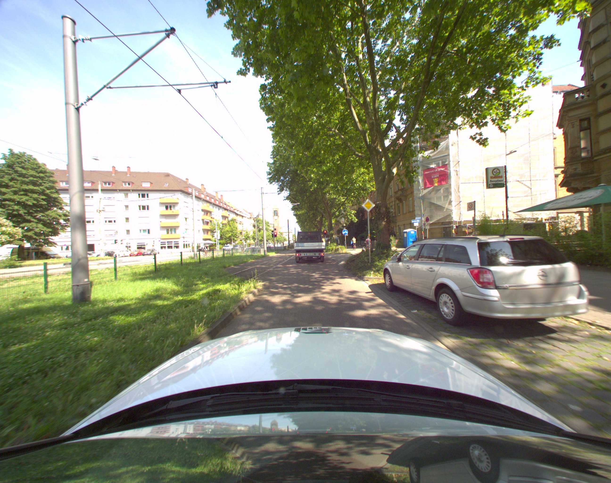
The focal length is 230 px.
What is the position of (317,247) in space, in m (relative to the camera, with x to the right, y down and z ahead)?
(0.49, 0.48, 15.16)

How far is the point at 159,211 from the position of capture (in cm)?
5464

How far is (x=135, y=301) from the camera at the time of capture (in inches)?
233

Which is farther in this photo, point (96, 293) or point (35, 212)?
point (35, 212)

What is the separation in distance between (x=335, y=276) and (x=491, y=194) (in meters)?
26.4

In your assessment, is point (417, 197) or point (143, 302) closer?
point (143, 302)

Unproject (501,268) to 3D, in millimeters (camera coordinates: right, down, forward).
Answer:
(2772, 408, 3296)

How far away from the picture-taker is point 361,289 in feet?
22.5

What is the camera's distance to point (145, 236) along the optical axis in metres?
54.6

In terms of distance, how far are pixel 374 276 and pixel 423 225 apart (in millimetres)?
21134

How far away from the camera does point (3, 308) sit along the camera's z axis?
225 inches

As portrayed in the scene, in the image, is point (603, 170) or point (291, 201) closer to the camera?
point (603, 170)

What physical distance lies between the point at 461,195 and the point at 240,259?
78.1 ft

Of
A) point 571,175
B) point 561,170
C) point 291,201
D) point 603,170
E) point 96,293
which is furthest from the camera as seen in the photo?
point 291,201

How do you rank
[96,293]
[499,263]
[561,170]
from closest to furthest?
1. [499,263]
2. [96,293]
3. [561,170]

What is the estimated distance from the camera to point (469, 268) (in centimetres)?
353

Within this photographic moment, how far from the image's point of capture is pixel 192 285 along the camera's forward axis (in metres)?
8.23

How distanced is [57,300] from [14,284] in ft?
31.8

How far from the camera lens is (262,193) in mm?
25801

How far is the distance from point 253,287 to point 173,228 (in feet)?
192

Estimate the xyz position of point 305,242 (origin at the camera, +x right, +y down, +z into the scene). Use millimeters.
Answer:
(-314, 143, 17562)

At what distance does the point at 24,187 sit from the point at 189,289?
45604 mm

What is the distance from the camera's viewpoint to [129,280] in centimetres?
975
